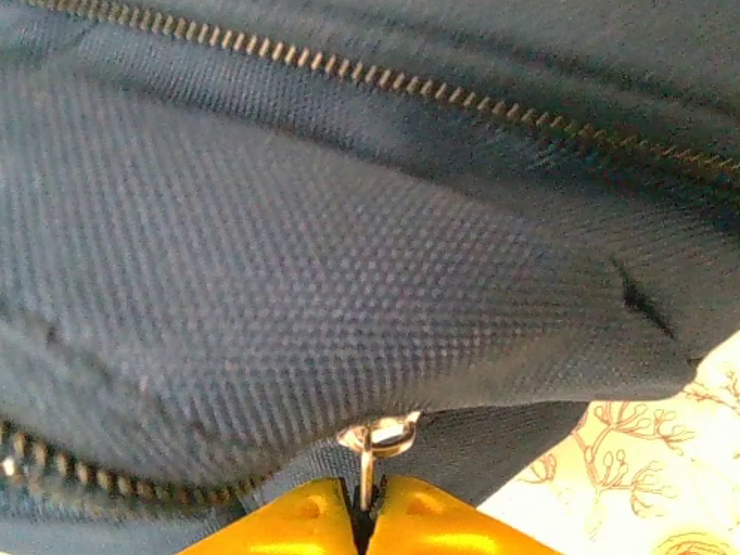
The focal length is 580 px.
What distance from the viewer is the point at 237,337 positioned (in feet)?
0.216

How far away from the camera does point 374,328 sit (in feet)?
0.221

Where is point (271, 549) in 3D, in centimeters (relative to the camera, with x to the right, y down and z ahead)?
(-1.2, 3.2, 6.8)

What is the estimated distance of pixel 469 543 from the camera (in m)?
0.071

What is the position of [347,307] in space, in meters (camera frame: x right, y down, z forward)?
(-0.003, 0.003, 0.067)

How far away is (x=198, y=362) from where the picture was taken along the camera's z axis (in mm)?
65

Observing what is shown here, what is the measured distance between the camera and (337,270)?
6.9 centimetres

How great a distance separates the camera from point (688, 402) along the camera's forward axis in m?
0.222

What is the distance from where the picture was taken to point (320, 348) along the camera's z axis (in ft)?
0.218

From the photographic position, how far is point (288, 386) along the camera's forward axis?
67 millimetres

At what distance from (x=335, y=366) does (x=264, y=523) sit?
0.024 m

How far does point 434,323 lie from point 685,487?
19.3 centimetres

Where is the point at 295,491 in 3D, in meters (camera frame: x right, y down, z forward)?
(-0.011, 0.031, 0.083)

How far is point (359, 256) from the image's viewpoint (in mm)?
69
